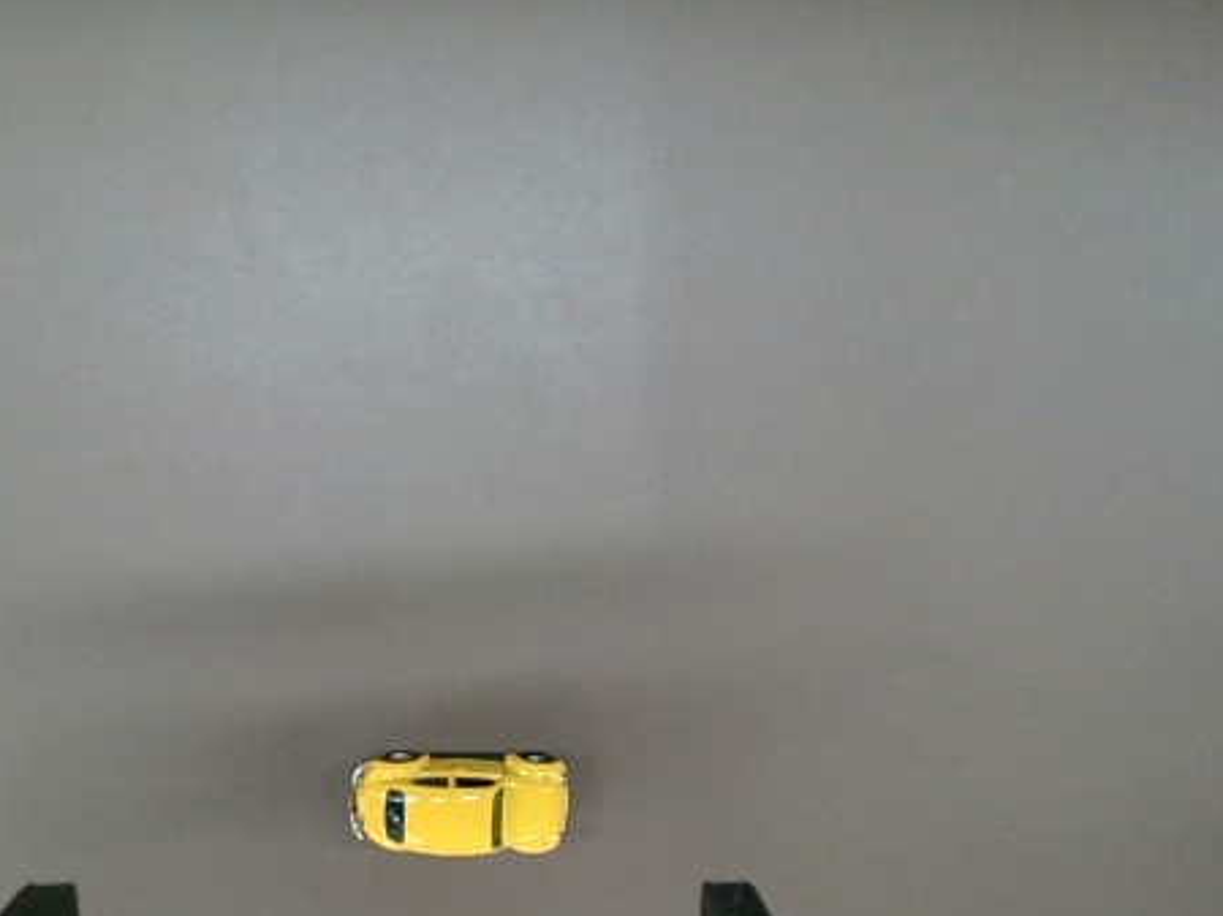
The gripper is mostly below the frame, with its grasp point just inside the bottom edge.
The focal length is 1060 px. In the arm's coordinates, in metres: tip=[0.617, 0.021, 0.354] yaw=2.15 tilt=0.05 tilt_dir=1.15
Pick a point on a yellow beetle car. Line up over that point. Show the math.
Yellow beetle car: at (436, 805)
Going straight down, the gripper lands at: (419, 537)
Error right in the image ≈ 0.005 m
Error up in the image ≈ -0.124 m
Image right, in the arm's axes = (cos(yaw), sin(yaw)) = (cos(2.15), sin(2.15)) = (-0.547, 0.837)
Image up, in the arm's axes = (-sin(yaw), cos(yaw)) = (-0.837, -0.547)
Move = error right * image right + error up * image up = 0.005 * (-0.547, 0.837) + (-0.124) * (-0.837, -0.547) = (0.101, 0.072) m
Target = tip + move = (0.617, 0.021) + (0.101, 0.072) = (0.718, 0.093) m
Distance to move = sqrt(0.101^2 + 0.072^2) = 0.124 m
Already lined up (within 0.02 m)? 0.124 >= 0.02, so no
